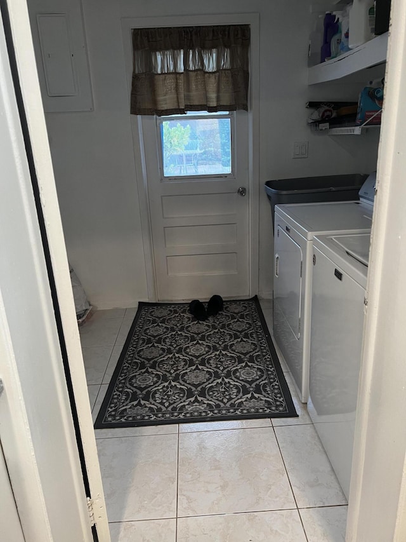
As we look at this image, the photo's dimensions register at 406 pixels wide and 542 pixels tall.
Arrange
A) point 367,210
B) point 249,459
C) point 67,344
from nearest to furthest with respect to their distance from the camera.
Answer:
1. point 67,344
2. point 249,459
3. point 367,210

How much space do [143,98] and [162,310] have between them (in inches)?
62.5

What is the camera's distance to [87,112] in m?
2.90

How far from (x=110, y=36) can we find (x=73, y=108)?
543 mm

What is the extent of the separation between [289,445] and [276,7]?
272cm

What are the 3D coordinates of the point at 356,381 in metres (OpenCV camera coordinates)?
(0.52, 0.37, 1.37)

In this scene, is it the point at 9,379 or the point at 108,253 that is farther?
the point at 108,253

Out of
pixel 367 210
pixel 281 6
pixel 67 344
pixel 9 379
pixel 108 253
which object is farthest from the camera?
pixel 108 253

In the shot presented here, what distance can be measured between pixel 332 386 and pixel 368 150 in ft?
6.84

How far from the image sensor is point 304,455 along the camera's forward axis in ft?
5.84

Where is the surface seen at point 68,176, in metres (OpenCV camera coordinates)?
(-1.01, -0.70, 3.04)

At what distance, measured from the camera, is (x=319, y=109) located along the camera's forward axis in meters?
2.83

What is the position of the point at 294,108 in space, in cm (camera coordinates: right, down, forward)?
(66, -117, 294)

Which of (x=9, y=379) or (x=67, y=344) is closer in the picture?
(x=9, y=379)

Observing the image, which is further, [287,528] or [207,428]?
[207,428]

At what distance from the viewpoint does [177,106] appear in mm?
2842

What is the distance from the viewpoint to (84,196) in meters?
3.09

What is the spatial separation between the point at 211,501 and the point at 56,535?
76 centimetres

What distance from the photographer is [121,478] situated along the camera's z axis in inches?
67.6

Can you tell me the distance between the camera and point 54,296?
1.04 metres

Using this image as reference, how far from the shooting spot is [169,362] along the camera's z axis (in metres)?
2.54

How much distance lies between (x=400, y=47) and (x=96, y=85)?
2492 millimetres

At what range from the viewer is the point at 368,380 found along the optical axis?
3.45 ft
